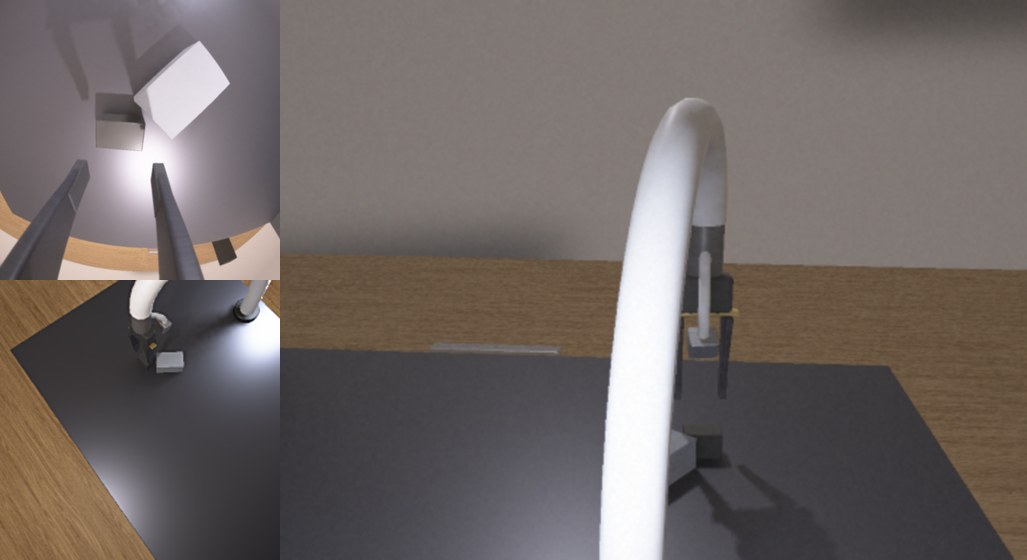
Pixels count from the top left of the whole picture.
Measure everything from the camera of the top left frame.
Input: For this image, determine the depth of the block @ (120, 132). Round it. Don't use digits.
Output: Fourteen centimetres
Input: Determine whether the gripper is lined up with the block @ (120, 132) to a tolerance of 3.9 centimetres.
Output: Yes
